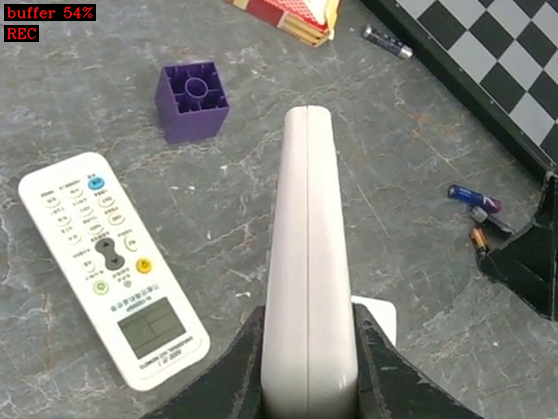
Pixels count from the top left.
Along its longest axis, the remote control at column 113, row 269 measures 12.9 cm.
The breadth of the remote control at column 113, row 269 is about 4.7 cm.
